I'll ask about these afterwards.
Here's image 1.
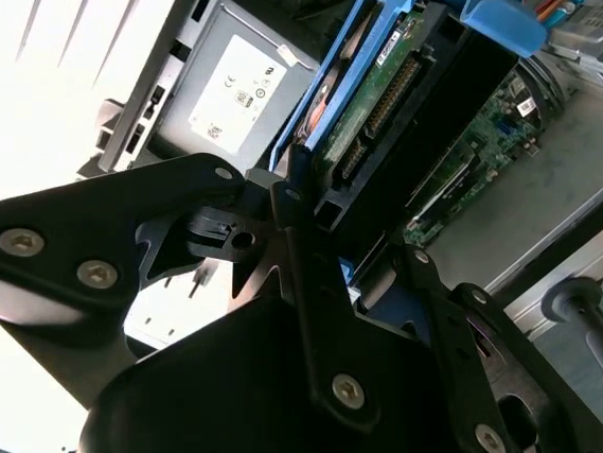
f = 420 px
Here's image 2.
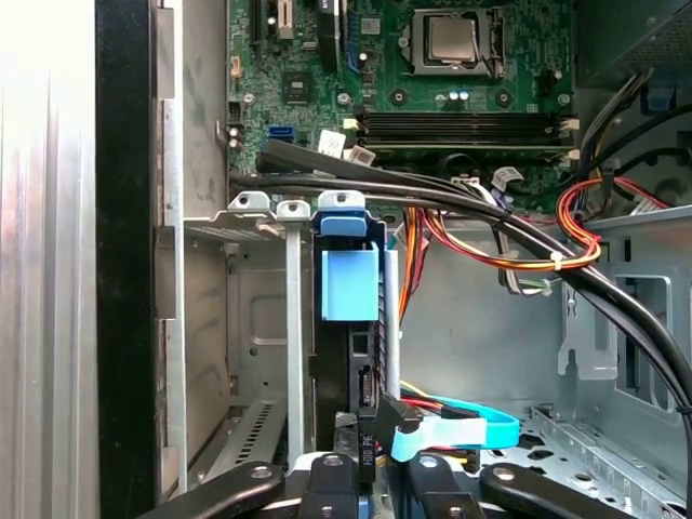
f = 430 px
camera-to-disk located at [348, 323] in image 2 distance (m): 0.161
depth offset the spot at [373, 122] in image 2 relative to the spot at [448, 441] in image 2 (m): 0.158
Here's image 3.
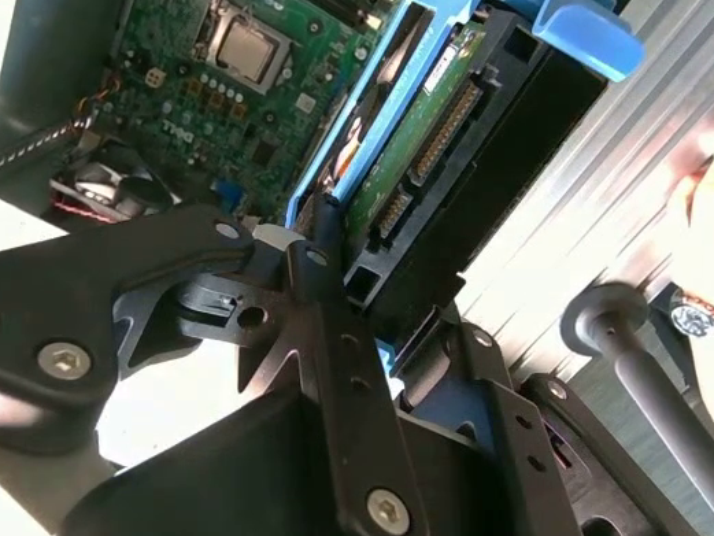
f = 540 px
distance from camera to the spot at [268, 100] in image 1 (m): 0.302
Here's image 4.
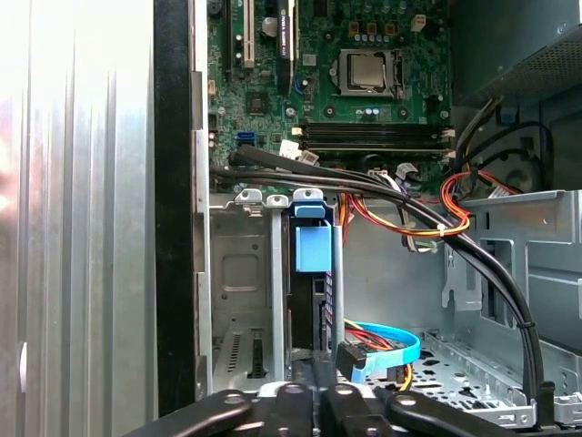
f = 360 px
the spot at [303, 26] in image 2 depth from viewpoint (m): 0.297
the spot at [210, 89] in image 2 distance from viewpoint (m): 0.264
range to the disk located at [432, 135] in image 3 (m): 0.114
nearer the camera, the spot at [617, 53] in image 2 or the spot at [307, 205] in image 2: spot at [307, 205] in image 2
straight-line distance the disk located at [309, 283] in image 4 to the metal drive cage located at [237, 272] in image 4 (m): 0.159
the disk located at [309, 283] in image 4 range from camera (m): 0.210
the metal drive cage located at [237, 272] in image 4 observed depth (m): 0.356
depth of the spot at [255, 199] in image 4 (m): 0.204
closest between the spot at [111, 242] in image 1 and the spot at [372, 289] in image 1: spot at [111, 242] in image 1
